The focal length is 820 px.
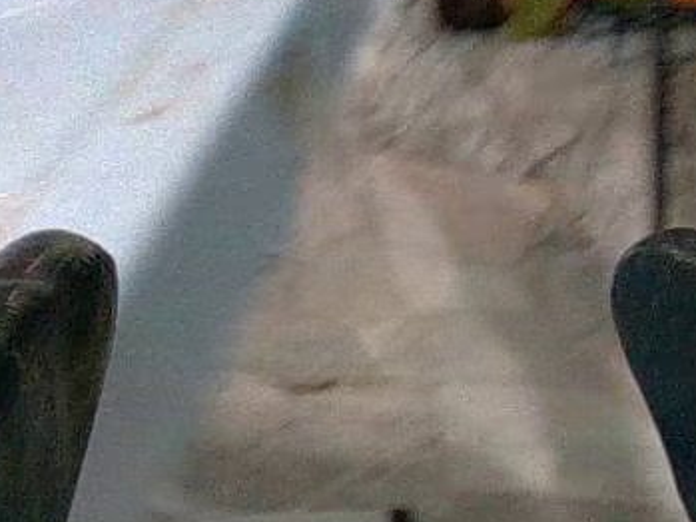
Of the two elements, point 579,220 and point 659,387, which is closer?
point 659,387

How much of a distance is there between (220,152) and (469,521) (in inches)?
31.28

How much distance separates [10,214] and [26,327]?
0.092 metres

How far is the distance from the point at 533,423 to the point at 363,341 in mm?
252

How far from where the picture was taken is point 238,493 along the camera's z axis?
0.950m

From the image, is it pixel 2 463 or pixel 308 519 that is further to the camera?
pixel 308 519

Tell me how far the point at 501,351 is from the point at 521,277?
139mm

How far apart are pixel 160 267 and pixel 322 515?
77.4 centimetres

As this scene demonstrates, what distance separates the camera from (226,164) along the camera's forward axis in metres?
0.171

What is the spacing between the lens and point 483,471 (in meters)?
0.923

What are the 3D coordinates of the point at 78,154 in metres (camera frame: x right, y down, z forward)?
(-0.058, -0.023, 0.170)

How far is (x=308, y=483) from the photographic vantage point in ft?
3.102

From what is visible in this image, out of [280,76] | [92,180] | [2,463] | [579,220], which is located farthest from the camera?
[579,220]

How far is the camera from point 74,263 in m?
0.089

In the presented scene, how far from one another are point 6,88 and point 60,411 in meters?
0.144

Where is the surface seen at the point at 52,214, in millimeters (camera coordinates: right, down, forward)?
(-57, -9, 153)

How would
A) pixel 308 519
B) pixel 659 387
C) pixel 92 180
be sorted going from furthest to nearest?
1. pixel 308 519
2. pixel 92 180
3. pixel 659 387

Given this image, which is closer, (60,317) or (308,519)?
(60,317)

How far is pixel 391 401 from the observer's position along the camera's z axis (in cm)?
101.2

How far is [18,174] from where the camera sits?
16.7cm

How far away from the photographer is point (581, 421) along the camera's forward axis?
94.9 cm

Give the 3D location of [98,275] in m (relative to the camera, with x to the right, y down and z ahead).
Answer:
(-0.029, 0.002, 0.094)

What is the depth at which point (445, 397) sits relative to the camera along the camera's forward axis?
1.005 meters
